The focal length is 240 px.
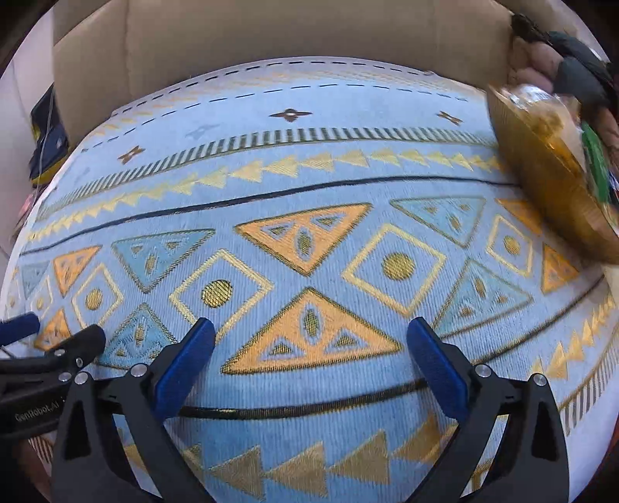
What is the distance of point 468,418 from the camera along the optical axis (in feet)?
0.146

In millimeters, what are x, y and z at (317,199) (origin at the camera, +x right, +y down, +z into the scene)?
(5, -35, 151)

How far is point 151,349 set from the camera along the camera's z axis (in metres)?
0.099

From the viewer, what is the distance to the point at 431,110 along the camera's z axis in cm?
24.1

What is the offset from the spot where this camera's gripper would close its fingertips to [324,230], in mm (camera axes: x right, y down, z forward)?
(7, -50, 9)

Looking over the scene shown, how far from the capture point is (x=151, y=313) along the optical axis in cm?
11.0

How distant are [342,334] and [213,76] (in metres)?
0.474

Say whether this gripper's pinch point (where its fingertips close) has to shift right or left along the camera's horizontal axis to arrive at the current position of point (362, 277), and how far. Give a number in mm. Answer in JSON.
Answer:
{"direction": "right", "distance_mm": 26}

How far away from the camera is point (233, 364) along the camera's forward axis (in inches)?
3.85

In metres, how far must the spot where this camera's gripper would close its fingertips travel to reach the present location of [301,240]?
0.045

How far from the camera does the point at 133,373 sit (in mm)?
59

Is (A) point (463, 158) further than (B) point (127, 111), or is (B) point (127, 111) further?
(B) point (127, 111)

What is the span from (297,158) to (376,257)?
0.101 m

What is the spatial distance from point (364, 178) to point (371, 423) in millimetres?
149

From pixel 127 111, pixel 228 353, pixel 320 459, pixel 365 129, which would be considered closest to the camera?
pixel 320 459

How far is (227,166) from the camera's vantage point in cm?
17.5

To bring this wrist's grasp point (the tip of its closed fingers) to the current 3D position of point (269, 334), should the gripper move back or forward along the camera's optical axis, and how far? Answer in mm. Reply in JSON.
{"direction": "back", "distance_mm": 23}

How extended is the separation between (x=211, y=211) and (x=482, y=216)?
0.193m

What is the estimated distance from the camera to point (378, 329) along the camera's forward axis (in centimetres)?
10.7

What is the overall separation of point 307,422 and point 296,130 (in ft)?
0.719

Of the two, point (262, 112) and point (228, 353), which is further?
point (262, 112)

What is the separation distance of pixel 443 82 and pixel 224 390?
0.577 meters

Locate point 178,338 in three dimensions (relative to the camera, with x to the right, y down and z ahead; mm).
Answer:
(-66, 43, 103)

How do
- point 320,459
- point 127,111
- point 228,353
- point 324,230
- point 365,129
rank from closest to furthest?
point 320,459 < point 228,353 < point 324,230 < point 365,129 < point 127,111

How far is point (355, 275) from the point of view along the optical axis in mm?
123

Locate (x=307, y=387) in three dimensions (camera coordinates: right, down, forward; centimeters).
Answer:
(-0.1, 5.7, 9.2)
